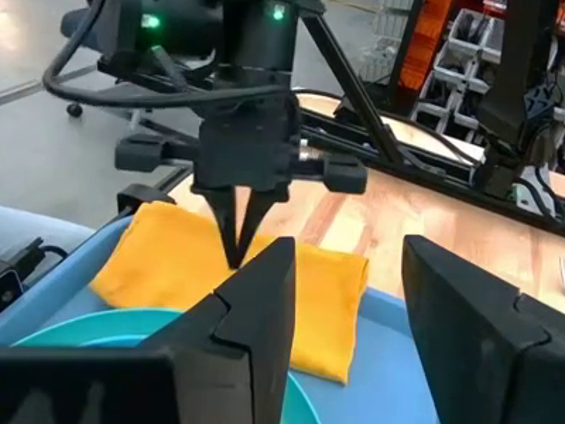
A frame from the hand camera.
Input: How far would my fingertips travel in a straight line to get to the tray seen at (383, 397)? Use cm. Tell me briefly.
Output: Close to 30.2 centimeters.
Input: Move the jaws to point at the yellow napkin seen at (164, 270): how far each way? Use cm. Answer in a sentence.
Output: Slide 13.6 centimeters to the left and 16.9 centimeters down.
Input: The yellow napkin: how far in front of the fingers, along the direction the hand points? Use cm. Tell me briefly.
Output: Something like 25.9 centimeters.
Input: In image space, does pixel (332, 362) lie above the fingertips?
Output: No.
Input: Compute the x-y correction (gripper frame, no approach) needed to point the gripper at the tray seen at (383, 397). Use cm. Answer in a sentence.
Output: Aligning the claw with the tray seen at (383, 397) in the gripper's frame takes 5.3 centimeters to the right and 23.6 centimeters down.
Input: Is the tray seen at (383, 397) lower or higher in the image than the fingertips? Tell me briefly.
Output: In the image, the tray seen at (383, 397) appears lower than the fingertips.
